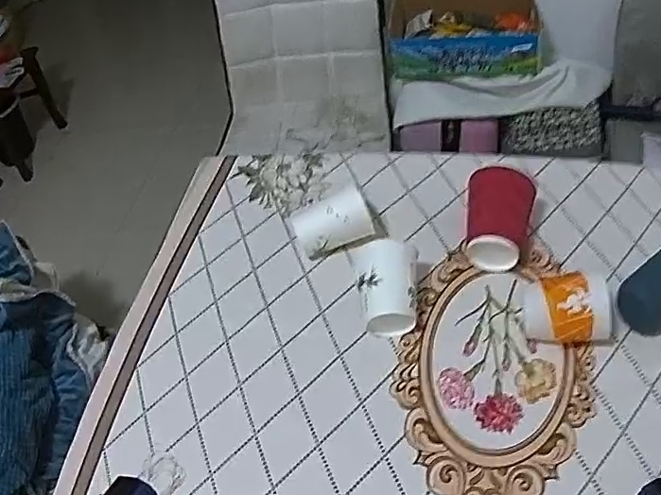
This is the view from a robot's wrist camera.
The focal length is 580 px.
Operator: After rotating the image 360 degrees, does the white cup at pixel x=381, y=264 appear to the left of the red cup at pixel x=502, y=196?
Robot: Yes.
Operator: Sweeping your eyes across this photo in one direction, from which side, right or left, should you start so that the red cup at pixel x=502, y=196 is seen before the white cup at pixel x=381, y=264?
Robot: Right.
